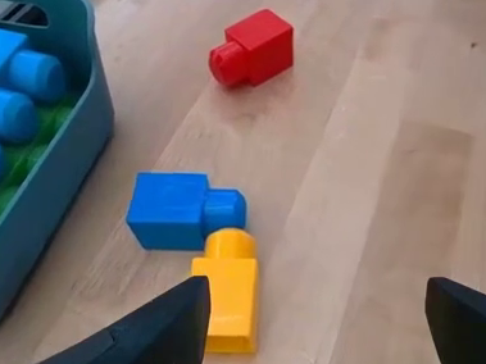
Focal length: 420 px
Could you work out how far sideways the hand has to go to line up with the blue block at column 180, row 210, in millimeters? Left 61 millimeters
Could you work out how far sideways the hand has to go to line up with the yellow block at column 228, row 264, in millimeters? Left 34 millimeters
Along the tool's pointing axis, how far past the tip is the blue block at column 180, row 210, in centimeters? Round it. Approx. 11 centimeters
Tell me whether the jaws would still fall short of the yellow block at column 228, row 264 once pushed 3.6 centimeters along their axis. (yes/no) Yes
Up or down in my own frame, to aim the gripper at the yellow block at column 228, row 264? Down
